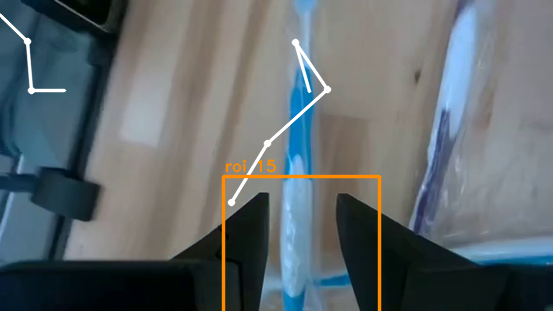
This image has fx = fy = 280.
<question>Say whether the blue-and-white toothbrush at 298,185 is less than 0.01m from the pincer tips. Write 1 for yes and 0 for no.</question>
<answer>0</answer>
